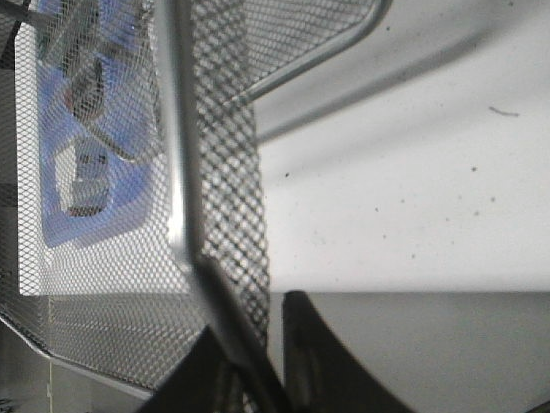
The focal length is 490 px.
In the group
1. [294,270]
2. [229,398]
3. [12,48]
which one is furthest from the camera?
[12,48]

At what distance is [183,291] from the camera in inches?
7.78

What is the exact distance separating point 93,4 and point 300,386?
23.2 centimetres

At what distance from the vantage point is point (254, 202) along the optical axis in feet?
0.391

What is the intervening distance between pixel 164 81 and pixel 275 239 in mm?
195

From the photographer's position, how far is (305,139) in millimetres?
248

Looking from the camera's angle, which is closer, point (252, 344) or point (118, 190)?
point (252, 344)

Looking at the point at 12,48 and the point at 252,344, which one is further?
the point at 12,48

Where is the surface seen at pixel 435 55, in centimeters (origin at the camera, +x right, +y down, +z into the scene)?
(6.1, -5.8, 19.0)

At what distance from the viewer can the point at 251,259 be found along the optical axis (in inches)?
4.46

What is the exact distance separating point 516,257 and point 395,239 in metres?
0.048

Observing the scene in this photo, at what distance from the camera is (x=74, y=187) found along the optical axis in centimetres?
26.6

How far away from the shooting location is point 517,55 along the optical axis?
16.7 centimetres

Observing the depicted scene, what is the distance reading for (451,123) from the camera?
0.186m

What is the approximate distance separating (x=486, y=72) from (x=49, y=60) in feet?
0.746

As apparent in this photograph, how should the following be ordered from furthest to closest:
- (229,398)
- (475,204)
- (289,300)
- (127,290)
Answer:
(127,290) > (475,204) > (289,300) > (229,398)

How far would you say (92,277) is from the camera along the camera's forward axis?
25.0 centimetres

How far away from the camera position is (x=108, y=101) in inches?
9.60

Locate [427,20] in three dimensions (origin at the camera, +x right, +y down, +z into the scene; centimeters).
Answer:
(5.9, -7.2, 19.3)

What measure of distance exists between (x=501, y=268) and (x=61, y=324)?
0.220 m

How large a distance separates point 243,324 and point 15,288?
0.265m

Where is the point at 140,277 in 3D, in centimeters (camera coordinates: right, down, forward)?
(-6.0, 3.2, 22.0)

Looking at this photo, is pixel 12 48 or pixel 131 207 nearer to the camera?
pixel 131 207
